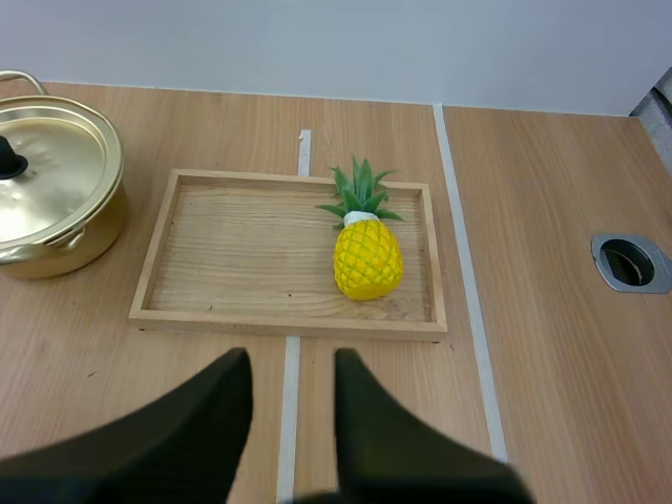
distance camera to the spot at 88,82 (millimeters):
488
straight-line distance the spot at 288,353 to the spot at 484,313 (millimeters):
182
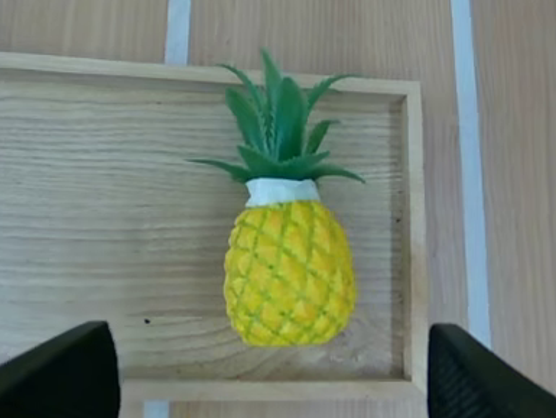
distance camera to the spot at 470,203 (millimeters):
301
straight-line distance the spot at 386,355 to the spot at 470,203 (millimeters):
95
